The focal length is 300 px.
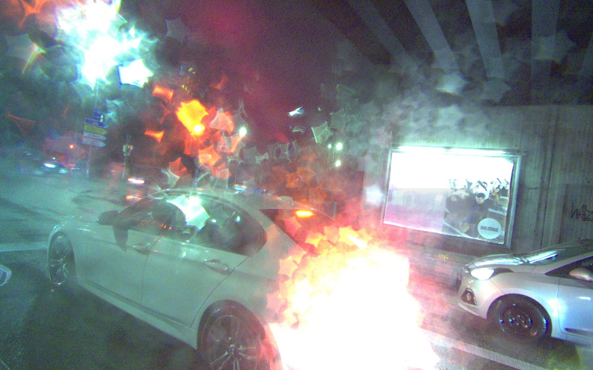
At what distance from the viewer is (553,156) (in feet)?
28.8

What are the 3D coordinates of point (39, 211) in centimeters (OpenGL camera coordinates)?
(-736, -49, -868)

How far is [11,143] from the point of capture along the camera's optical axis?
4699cm

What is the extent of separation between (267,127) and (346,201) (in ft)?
55.0

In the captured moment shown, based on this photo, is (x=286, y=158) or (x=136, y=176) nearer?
(x=136, y=176)

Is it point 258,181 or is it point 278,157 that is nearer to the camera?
point 278,157

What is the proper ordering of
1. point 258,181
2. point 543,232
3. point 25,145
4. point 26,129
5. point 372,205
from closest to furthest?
1. point 543,232
2. point 372,205
3. point 25,145
4. point 26,129
5. point 258,181

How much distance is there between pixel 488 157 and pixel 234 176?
60917 mm

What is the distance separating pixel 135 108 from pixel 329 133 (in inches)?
1502

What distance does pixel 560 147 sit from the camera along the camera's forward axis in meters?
8.68

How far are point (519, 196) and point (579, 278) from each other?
628 cm

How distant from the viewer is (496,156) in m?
9.27

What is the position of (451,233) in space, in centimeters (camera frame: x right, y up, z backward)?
(492, -123, -977)

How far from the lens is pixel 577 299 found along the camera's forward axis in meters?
3.65

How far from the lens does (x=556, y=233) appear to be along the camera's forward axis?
28.2 ft

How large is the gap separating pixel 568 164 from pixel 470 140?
8.28 feet

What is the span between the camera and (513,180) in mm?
9057

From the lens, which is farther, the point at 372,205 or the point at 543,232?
the point at 372,205

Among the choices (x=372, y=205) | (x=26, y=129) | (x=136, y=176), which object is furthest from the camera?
(x=26, y=129)

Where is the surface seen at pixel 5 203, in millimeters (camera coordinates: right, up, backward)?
(-8859, -285, -9235)

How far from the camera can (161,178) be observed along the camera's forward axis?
22982mm

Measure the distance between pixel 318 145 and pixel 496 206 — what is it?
29043 millimetres

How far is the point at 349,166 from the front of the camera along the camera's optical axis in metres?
18.0
